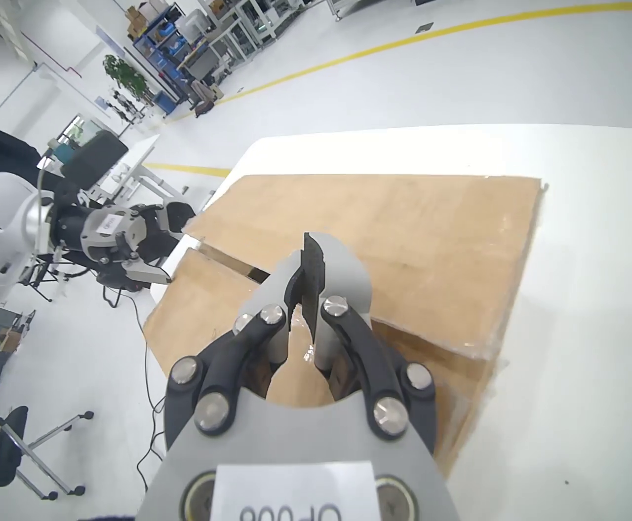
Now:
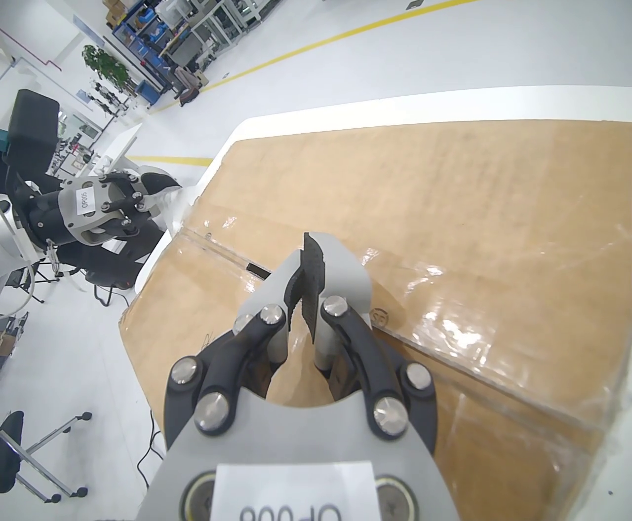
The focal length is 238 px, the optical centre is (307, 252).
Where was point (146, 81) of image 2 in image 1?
[163, 91]
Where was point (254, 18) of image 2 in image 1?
[269, 36]
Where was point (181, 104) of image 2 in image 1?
[197, 115]
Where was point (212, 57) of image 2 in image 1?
[228, 71]
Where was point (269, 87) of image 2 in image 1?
[281, 103]
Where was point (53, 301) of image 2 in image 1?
[61, 300]
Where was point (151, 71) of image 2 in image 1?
[169, 83]
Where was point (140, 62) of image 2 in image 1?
[159, 74]
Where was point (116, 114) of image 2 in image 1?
[132, 122]
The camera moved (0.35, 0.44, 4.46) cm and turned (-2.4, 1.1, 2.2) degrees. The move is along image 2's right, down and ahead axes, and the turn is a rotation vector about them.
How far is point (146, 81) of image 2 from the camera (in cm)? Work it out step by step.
Same point in image 1: (163, 91)
Lens distortion: too large to triangulate
Estimated depth: about 477.3 cm
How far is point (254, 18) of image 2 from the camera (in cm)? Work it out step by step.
Same point in image 1: (269, 36)
Lens distortion: too large to triangulate
Estimated depth: about 353.4 cm
